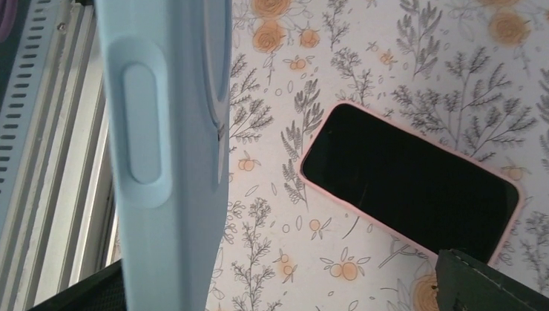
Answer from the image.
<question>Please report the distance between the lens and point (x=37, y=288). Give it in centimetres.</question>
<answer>28.1 cm</answer>
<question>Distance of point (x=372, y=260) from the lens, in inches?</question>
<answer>9.1 in</answer>
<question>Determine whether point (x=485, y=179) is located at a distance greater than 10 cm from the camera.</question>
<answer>yes</answer>
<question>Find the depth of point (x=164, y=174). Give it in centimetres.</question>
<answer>5.3 cm</answer>
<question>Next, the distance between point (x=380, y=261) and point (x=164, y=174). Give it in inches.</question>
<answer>8.5 in</answer>
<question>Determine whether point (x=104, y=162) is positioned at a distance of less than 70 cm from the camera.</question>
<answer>yes</answer>
